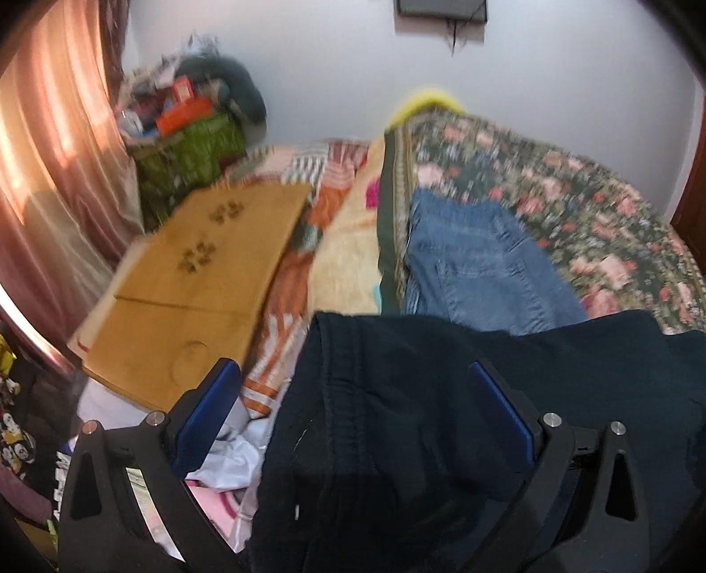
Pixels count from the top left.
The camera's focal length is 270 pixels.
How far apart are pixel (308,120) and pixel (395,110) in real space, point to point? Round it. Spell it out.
forty-five centimetres
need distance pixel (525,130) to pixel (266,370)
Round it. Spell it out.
one hundred fifty-three centimetres
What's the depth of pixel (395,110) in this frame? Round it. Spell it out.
one hundred twelve centimetres
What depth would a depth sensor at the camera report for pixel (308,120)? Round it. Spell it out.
one hundred twenty-one centimetres
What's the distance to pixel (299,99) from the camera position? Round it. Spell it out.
one hundred twelve centimetres
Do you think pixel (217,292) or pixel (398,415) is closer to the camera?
pixel (398,415)
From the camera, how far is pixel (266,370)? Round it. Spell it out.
thirty-three centimetres
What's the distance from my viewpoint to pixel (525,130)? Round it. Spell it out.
one hundred three centimetres
